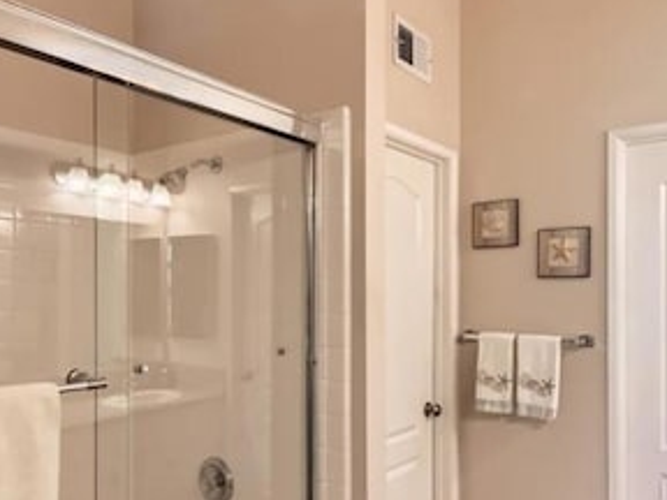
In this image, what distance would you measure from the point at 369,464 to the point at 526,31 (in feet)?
6.20

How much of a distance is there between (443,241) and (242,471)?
4.21 ft

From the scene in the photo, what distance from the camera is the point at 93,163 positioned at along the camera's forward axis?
7.11ft

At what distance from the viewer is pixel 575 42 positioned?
242 cm

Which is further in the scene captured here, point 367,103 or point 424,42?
point 424,42

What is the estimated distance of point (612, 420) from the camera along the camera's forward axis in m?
2.23

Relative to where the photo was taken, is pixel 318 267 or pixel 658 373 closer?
pixel 318 267

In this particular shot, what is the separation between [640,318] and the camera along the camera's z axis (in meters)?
2.27

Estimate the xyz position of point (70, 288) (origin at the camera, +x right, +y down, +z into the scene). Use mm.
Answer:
(-938, 143, 2096)

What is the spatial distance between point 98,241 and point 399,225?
3.81 feet

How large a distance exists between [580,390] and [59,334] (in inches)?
78.0

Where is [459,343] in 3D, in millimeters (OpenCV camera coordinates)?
(561, 427, 2613)

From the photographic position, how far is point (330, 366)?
6.00ft

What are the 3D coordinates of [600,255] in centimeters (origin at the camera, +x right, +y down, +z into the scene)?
(104, 3, 230)

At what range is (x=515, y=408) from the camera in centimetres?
236

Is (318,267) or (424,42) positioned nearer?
(318,267)

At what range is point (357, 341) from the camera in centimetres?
181

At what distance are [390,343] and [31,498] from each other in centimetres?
146

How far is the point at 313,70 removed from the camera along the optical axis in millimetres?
1929

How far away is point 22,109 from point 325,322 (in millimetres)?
1316

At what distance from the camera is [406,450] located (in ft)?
7.92
